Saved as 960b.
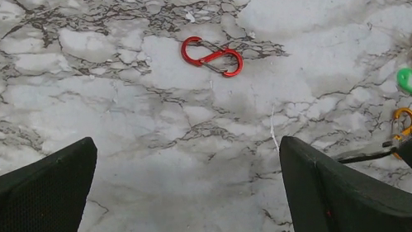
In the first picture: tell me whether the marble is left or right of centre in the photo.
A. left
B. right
A. left
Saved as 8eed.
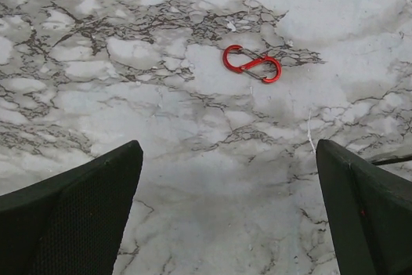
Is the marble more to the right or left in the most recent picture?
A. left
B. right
A. left
